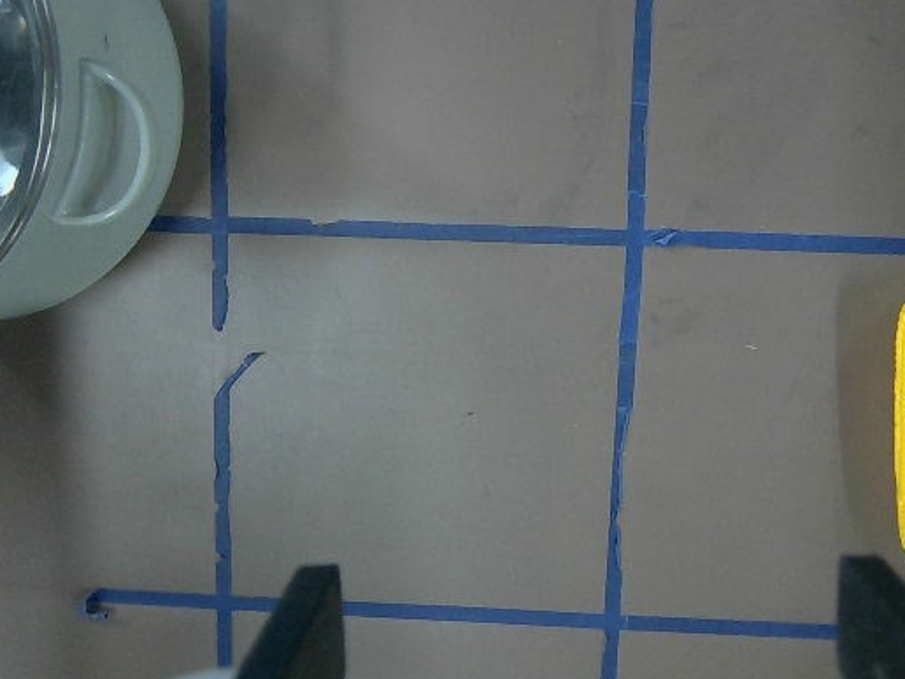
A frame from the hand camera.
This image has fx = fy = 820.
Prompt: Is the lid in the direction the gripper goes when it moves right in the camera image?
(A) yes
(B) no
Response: B

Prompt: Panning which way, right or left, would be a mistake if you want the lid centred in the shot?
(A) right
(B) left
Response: A

